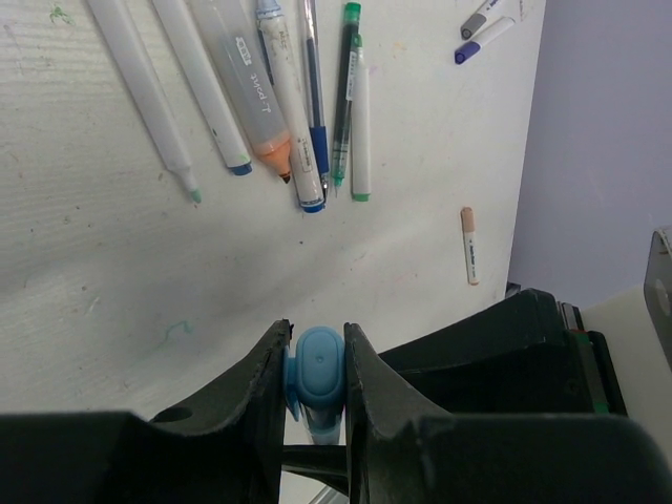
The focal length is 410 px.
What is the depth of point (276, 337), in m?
0.119
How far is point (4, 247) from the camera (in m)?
0.153
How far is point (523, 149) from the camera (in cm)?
59.1
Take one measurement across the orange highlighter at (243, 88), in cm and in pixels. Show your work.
Physical size ~ 2.1 cm
Edges: (230, 95), (267, 78)
Apparent size = sqrt((267 - 230)**2 + (95 - 78)**2) = 41 px
